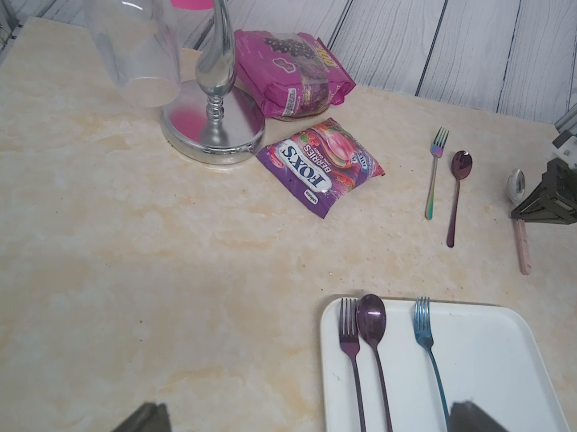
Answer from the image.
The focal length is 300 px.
The side offset from the fingertips to the white tray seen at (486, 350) works out to 24 centimetres to the right.
The lateral shift required before the jaws line up with the spoon seen at (370, 306) is 9 centimetres to the right.
Projected onto the approach axis, the distance from the fingertips to the white tray comes to 21 centimetres.
The side-to-side move that centers the gripper on the purple fork seen at (349, 343) is 6 centimetres to the right.
The approach-axis offset between the TCP and the spoon seen at (370, 306) is 21 centimetres.
The end effector reaches the purple candy bag seen at (293, 74) with its fingertips after moving 0 centimetres to the left, 9 centimetres up and 41 centimetres forward.
Depth-wise, along the approach, the purple fork seen at (349, 343) lies in front of the fingers by 18 centimetres.
